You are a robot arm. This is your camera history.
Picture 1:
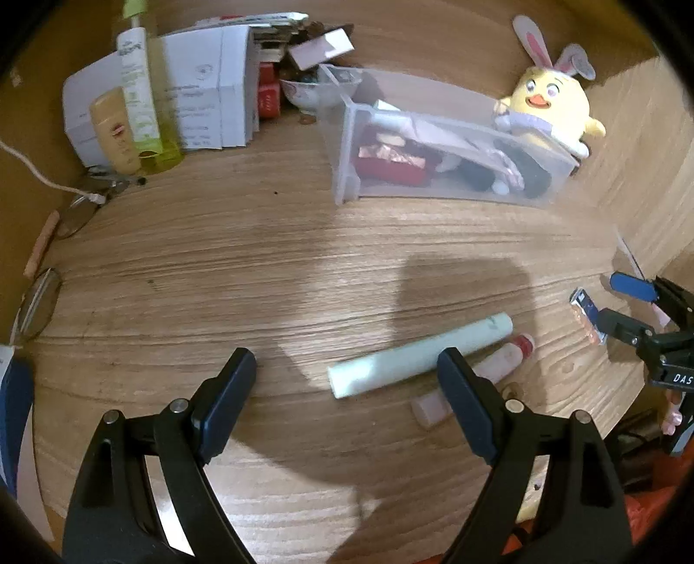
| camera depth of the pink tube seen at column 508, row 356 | 4.7 in |
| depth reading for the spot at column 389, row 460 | 3.9 in |
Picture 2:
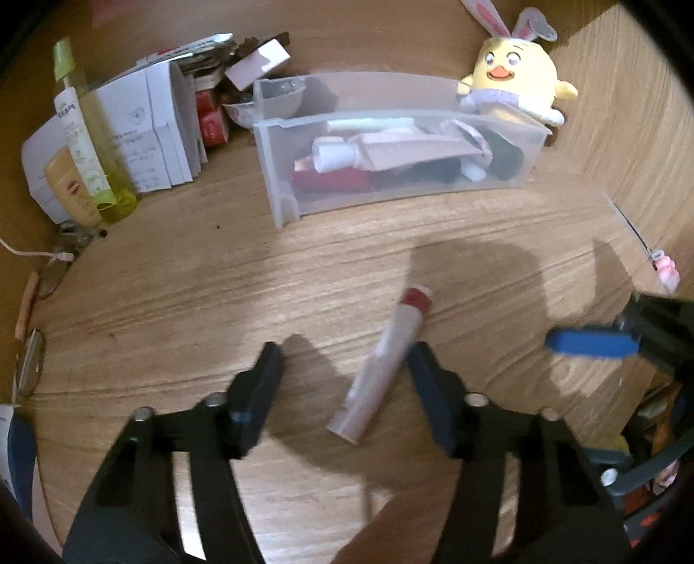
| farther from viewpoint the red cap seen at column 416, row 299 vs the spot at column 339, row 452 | the red cap seen at column 416, row 299 |
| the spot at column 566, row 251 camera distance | 6.9 in |
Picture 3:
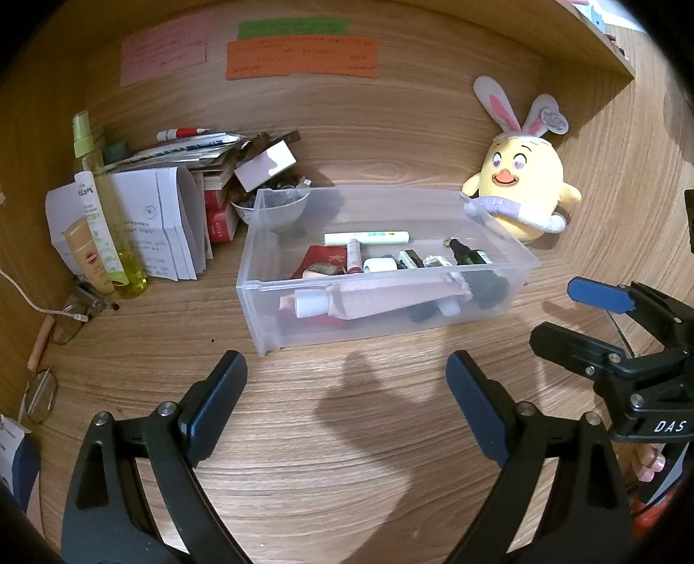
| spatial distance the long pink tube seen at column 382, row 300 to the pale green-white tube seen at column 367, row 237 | 5.7 in |
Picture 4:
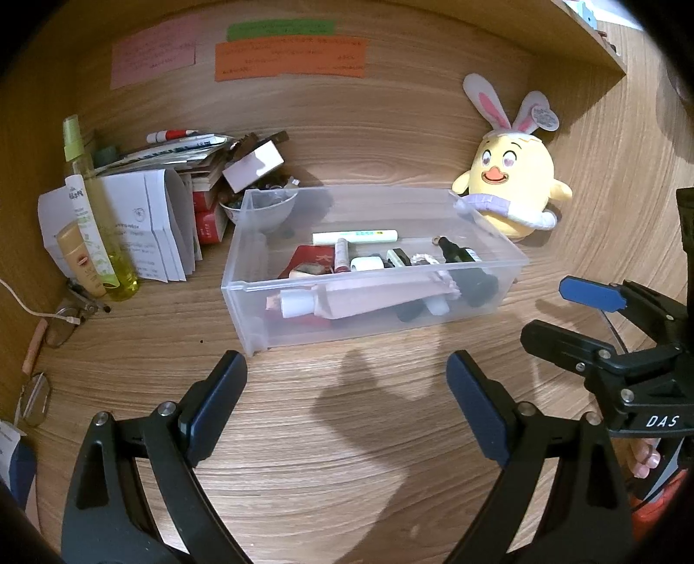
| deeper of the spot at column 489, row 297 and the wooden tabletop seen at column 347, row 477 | the spot at column 489, row 297 |
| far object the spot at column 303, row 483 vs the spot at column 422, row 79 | the spot at column 422, row 79 |
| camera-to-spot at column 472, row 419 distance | 3.2 in |
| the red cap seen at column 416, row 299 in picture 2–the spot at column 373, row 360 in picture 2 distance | 1.6 in |
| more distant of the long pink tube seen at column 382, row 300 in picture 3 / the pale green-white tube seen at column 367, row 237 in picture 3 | the pale green-white tube |
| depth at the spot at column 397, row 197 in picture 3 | 12.2 in |
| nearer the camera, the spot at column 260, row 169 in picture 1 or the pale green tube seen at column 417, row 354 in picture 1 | the pale green tube seen at column 417, row 354 in picture 1 |
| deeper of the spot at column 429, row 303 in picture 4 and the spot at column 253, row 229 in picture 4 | the spot at column 253, row 229 in picture 4 |
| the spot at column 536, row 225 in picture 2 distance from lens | 7.6 in |
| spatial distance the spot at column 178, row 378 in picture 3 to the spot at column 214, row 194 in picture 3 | 7.9 in |
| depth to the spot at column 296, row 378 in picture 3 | 7.6 in |
